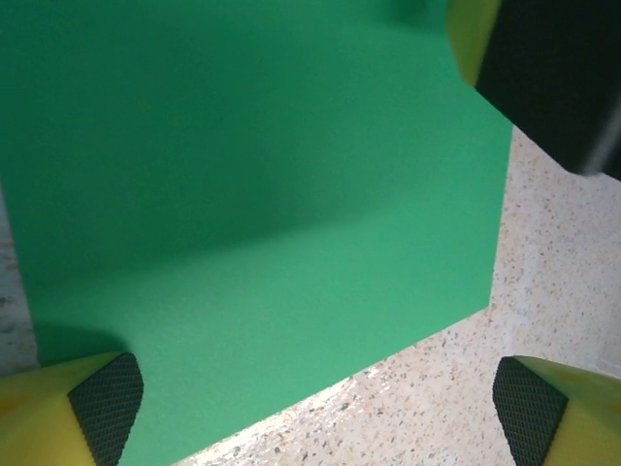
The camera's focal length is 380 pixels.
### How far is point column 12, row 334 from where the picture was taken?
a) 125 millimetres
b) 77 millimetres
b

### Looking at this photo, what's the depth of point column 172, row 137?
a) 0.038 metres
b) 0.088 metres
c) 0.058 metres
b

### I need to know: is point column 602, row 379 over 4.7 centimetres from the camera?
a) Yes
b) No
a

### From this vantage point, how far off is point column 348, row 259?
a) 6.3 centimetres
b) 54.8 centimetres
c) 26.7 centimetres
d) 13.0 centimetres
d

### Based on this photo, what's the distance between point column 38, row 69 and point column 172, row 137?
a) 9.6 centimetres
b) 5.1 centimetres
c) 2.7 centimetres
c

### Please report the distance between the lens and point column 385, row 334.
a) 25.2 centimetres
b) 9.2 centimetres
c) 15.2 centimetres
c

